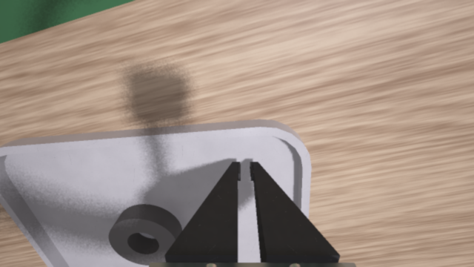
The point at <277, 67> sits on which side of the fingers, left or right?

Looks like right.

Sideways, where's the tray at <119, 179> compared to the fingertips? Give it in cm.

11.9 cm left, roughly.

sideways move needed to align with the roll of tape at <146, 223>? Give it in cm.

Roughly 9.3 cm left for the roll of tape at <146, 223>.

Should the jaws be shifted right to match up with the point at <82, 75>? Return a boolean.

False

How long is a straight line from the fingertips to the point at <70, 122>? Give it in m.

It's 0.154 m.

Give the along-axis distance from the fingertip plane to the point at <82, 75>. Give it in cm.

Approx. 1.5 cm.

